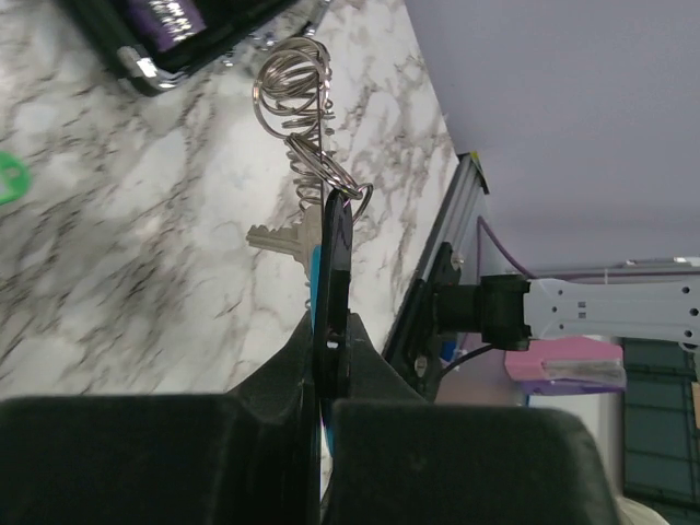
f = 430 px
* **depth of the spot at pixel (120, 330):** 23.5 cm
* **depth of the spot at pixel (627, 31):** 52.2 cm
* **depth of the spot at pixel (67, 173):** 21.5 cm
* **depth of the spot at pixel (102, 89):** 23.0 cm
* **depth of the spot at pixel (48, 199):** 20.8 cm
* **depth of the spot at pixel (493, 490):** 3.0 cm
